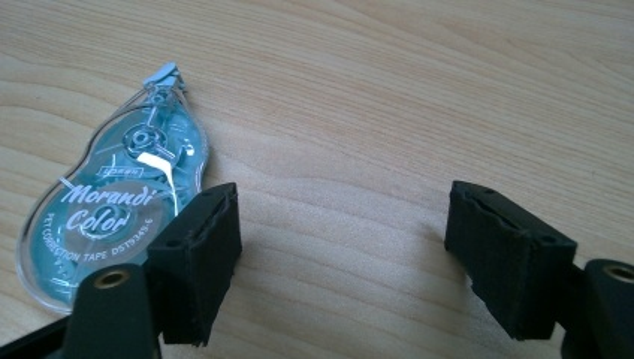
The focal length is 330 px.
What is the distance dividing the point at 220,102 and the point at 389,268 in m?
0.10

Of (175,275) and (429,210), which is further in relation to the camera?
(429,210)

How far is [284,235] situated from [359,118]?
0.188 ft

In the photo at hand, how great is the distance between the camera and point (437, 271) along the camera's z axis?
10.3cm

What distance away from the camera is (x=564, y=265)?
2.41 inches

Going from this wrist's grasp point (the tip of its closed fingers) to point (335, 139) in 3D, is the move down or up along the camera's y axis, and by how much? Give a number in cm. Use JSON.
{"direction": "up", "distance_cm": 2.2}

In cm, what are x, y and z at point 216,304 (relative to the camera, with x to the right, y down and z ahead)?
(-2.2, 2.8, 7.2)

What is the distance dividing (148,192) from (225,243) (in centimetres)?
4.3

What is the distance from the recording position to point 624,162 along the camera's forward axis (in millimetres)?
124

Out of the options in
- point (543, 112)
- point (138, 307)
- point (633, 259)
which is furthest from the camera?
point (543, 112)

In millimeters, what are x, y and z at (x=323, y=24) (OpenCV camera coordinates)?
(4, -78, 164)

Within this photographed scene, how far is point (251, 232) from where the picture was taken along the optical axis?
0.357 ft

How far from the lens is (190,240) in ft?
0.21

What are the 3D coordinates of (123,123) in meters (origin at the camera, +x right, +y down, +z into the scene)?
(-0.068, -0.020, 0.113)

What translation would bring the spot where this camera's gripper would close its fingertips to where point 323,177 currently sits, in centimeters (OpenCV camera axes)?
(-0.6, -0.7, 0.7)

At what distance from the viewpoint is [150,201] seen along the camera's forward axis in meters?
0.10

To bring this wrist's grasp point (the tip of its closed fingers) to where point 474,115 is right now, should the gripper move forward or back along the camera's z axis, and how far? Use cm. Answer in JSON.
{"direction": "forward", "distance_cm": 2.2}

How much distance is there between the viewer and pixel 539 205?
11.5cm

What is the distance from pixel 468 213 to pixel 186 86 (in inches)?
4.87

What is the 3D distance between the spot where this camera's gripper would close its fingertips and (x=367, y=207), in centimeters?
0.9

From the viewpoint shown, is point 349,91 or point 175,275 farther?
point 349,91

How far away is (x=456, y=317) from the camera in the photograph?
9.7 cm

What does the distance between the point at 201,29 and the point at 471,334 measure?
0.568ft

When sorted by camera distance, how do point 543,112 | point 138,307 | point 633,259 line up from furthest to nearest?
1. point 543,112
2. point 633,259
3. point 138,307

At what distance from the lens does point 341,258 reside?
0.344ft

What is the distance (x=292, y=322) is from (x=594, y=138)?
0.14m

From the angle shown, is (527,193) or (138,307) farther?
(527,193)
